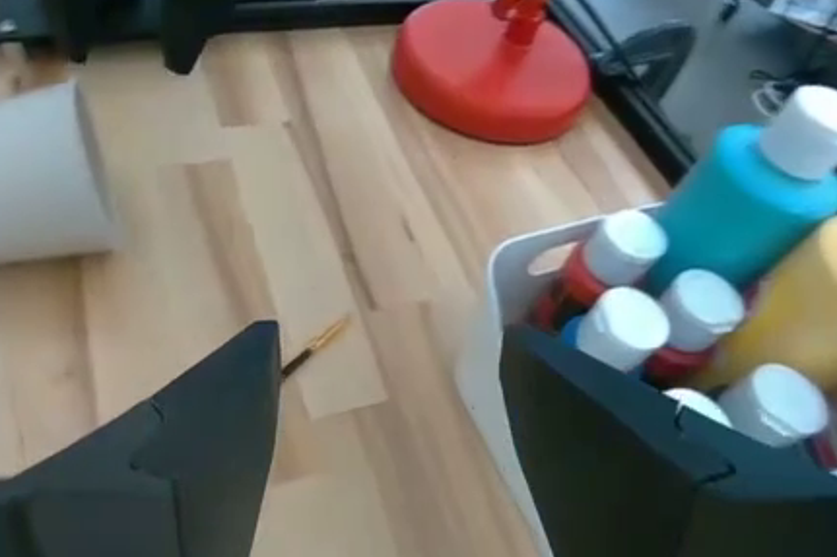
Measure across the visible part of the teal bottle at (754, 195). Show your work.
True size ≈ 4.7 cm
Opposite edges: (713, 147), (796, 244)
Size in pixels = √((796 - 713)² + (244 - 147)²) = 128 px
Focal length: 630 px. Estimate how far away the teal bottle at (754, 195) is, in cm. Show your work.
Depth = focal length · true size / size in pixels = 630 · 4.7 / 128 = 23.1 cm
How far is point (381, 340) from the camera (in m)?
0.329
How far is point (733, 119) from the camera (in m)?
1.978
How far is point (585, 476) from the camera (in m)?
0.078
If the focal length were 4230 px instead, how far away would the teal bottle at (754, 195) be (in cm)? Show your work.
Depth = focal length · true size / size in pixels = 4230 · 4.7 / 128 = 155.3 cm
